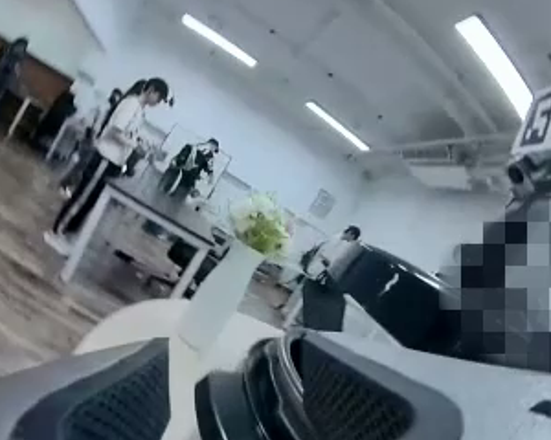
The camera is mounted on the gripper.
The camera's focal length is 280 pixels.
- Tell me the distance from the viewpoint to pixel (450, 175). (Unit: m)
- 3.65 meters.
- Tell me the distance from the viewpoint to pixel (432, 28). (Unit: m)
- 2.42 meters.
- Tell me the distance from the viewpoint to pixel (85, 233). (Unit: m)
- 1.53 meters.
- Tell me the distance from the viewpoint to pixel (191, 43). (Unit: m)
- 4.43 meters.
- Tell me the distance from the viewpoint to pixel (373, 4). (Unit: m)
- 2.40 meters.
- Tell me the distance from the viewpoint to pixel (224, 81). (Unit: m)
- 4.75 meters.
